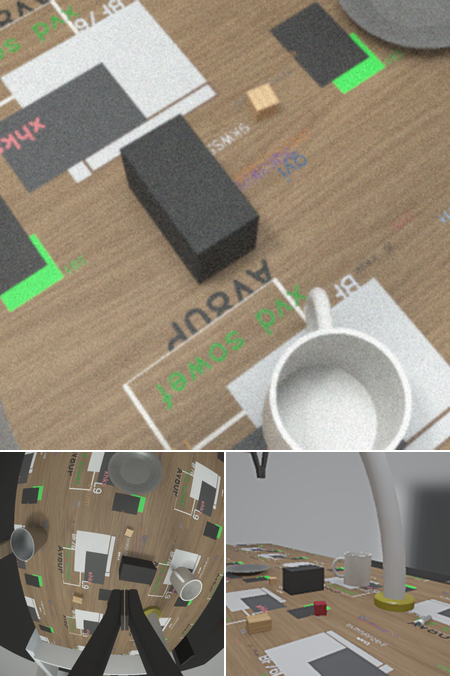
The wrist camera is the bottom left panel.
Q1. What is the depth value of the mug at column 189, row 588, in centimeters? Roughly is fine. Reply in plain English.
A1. The distance between the lens and the mug at column 189, row 588 is 38 cm.

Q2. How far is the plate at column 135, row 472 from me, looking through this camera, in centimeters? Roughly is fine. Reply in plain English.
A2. The camera sees the plate at column 135, row 472 at a depth of 28 cm.

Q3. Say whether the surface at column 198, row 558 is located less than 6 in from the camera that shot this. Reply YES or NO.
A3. NO

